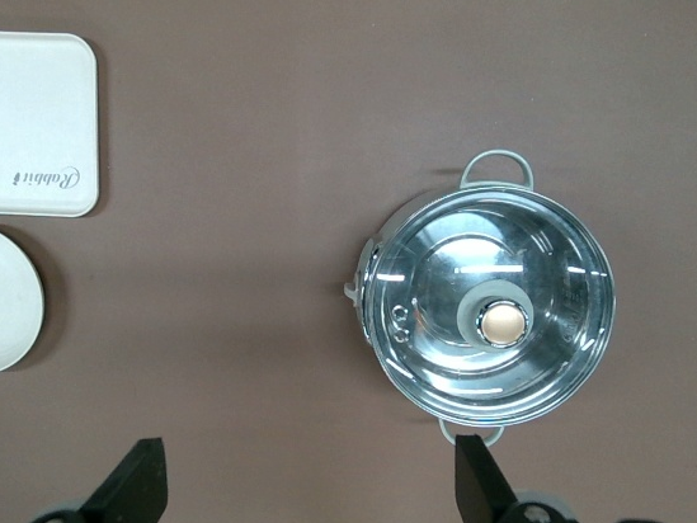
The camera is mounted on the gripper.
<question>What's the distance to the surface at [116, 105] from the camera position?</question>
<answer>approximately 60.6 cm</answer>
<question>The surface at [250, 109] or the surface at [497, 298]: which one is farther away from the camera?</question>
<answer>the surface at [250, 109]</answer>
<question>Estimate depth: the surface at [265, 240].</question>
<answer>approximately 61.9 cm</answer>
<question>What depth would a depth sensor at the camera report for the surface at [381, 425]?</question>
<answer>approximately 64.1 cm</answer>
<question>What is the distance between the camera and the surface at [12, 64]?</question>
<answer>approximately 60.1 cm</answer>
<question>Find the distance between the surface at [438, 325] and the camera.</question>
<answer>approximately 56.7 cm</answer>
